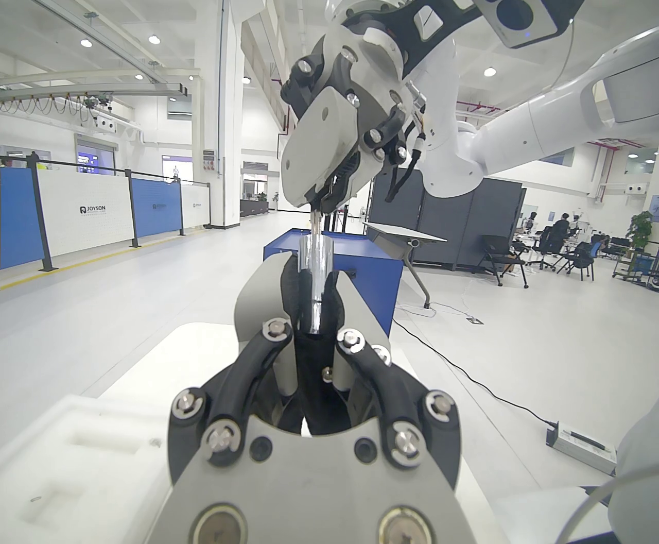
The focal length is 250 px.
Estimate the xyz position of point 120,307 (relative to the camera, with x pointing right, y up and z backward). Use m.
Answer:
(-1.596, -0.257, -1.959)

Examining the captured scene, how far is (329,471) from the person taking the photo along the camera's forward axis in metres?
0.06

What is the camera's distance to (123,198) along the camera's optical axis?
3.61m

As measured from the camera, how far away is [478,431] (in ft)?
3.81

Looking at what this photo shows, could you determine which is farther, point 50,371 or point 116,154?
point 116,154

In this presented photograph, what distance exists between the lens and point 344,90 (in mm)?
128

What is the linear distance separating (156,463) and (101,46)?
701.4 centimetres

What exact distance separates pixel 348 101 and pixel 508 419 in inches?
68.10

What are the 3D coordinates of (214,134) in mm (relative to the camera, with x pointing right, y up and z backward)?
(-2111, 2972, -5063)

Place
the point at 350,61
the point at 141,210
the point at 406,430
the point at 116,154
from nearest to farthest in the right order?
the point at 406,430
the point at 350,61
the point at 141,210
the point at 116,154

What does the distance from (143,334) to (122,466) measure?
168.4cm

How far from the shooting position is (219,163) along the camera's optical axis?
530.9cm

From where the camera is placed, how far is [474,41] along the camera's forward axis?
14.056 ft

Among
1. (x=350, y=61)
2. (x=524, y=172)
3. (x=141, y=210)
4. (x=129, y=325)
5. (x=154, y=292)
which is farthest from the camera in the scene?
(x=524, y=172)

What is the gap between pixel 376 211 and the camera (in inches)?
163.30

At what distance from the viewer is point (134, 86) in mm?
4770

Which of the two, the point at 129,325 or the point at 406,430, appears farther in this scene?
the point at 129,325

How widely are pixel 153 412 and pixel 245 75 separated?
7.90 m

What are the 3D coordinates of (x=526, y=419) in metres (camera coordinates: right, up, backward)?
(1.135, -0.765, -1.239)

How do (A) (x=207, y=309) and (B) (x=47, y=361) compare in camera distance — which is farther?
(A) (x=207, y=309)

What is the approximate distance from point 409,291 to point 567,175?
21.361ft

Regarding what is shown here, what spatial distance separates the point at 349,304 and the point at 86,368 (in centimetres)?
178.6

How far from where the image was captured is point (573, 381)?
1.56m
